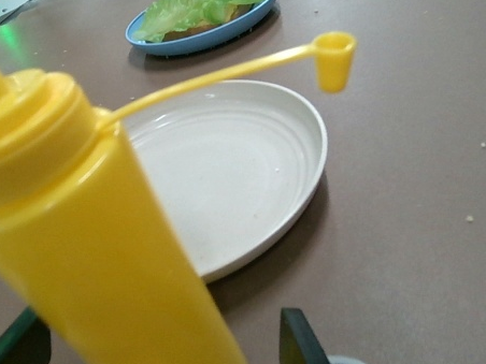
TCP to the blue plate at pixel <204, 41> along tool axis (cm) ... 29.6
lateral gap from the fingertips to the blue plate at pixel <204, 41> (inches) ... right: 0.9
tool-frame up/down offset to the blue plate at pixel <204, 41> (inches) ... up: 6.3
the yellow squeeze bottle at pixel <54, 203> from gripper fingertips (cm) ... 9.6
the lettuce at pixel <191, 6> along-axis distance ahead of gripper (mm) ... 345
